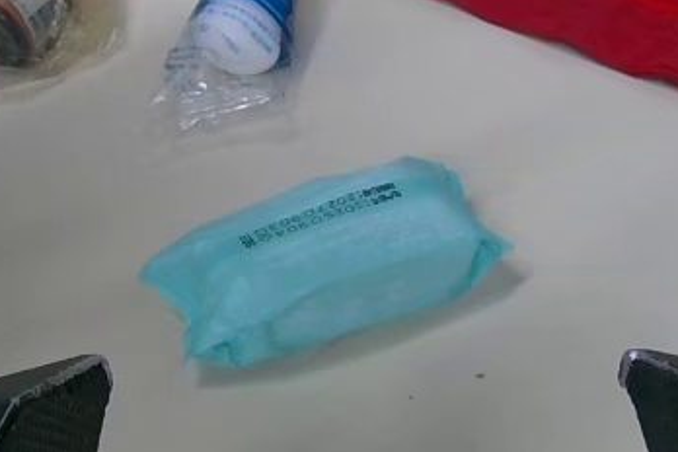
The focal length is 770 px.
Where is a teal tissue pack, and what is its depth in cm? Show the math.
Position in the image: (347, 252)
Opposite edges: (180, 309), (469, 211)
Size in the image = sqrt((469 - 180)**2 + (309 - 211)**2) = 305 px
Physical size ~ 8.3 cm
Distance from the camera = focal length * physical size / size in the image = 770 * 8.3 / 305 = 21.0 cm
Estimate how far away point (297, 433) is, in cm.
18.1
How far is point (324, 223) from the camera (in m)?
0.20
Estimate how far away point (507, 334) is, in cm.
19.9
